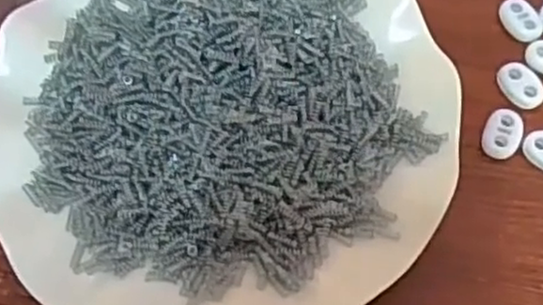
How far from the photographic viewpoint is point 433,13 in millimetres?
338

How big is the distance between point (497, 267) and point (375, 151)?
67mm

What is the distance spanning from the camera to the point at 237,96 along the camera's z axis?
0.297 m

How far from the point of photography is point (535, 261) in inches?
11.30

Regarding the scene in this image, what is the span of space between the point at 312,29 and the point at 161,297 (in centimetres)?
12.8

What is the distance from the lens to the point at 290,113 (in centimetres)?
29.3

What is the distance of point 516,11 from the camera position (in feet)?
1.080

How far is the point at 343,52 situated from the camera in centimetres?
30.1

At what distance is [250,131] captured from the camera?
289mm

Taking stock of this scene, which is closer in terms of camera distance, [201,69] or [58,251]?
[58,251]

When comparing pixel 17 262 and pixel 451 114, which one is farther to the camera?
pixel 451 114

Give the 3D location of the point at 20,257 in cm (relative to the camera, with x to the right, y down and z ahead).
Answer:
(-9.1, 3.8, 26.0)

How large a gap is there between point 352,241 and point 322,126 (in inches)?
1.93

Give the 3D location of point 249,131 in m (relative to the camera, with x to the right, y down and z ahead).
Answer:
(-0.009, -0.008, 0.290)

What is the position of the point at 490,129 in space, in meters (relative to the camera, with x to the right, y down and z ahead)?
(0.092, -0.010, 0.304)

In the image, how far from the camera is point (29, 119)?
286 mm

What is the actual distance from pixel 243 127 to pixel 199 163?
0.077 ft

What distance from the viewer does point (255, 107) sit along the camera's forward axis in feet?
0.966

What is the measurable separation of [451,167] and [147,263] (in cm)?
12.2

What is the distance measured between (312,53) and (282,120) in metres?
0.033
